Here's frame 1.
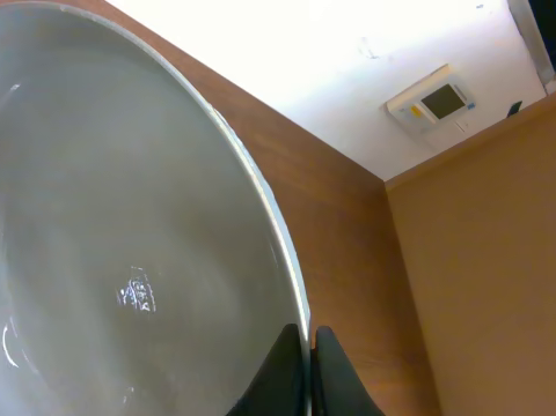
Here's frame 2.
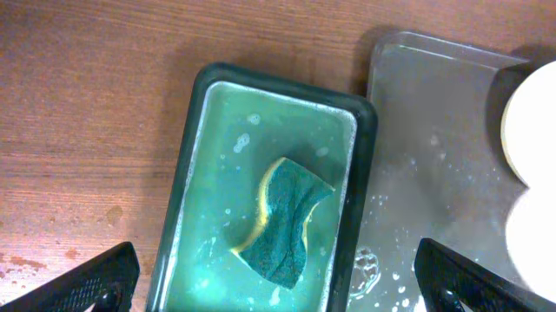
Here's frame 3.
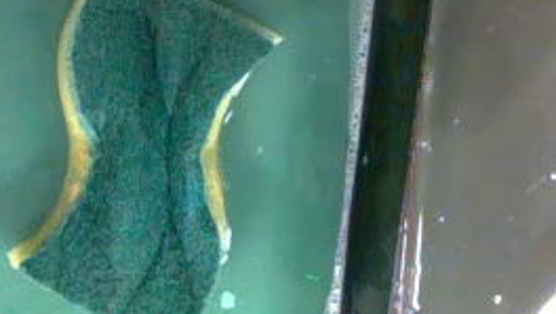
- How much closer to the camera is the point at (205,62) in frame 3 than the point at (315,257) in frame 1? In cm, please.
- 32.5 centimeters
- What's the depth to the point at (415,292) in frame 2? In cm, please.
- 33.2 centimeters
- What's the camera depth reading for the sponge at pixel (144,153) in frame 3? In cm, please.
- 23.5 centimeters
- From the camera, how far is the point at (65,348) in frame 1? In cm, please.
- 13.5 centimeters
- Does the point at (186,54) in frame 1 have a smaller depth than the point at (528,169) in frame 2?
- No
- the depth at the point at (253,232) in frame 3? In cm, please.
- 27.1 centimeters
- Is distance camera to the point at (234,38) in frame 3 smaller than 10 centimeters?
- No
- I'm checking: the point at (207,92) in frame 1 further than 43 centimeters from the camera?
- Yes
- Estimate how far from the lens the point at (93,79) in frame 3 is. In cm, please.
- 22.7 centimeters
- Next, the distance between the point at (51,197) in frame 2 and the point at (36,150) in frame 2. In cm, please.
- 4.9 centimeters
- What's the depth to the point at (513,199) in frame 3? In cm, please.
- 29.9 centimeters
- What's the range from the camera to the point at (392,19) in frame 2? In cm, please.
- 35.5 centimeters
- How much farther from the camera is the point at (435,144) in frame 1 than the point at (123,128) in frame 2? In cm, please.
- 49.0 centimeters
